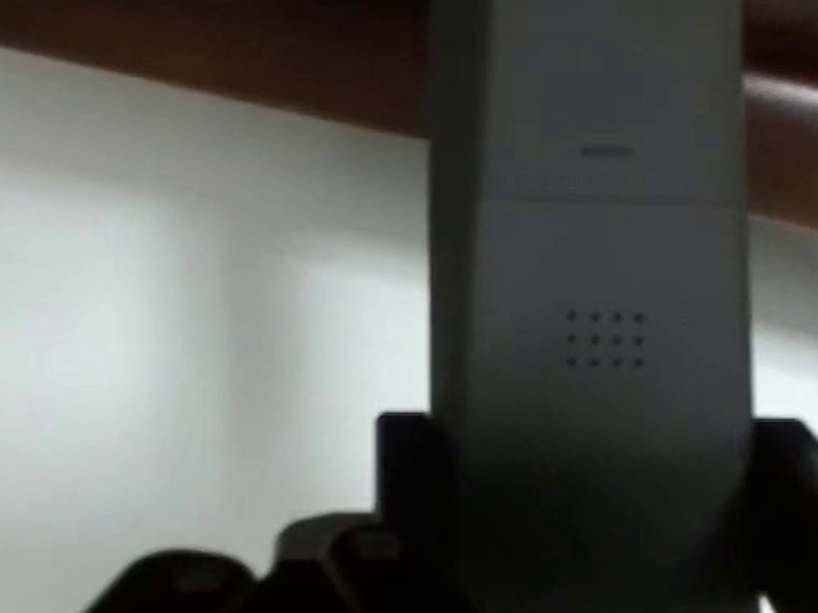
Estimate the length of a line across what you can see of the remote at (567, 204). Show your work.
Real span ≈ 4.3 cm
Opposite edges: (429, 207), (745, 201)
Apparent span = √((745 − 429)² + (207 − 201)²) = 316 px
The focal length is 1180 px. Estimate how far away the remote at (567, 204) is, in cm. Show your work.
Depth = focal length × real span / apparent span = 1180 × 4.3 / 316 = 16.1 cm
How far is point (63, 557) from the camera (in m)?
0.38
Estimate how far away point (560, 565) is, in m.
0.16
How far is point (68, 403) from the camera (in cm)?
40.3
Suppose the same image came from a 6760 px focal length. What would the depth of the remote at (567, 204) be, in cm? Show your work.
Depth = focal length × real span / apparent span = 6760 × 4.3 / 316 = 92.0 cm
